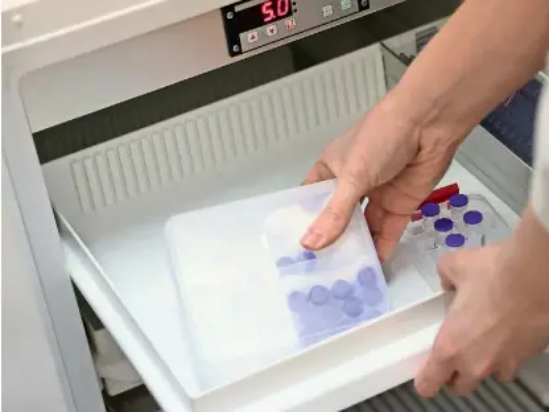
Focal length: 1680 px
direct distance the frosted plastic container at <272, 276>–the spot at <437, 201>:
0.23 meters
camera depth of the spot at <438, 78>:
1.52 meters
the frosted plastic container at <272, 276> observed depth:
1.46 meters
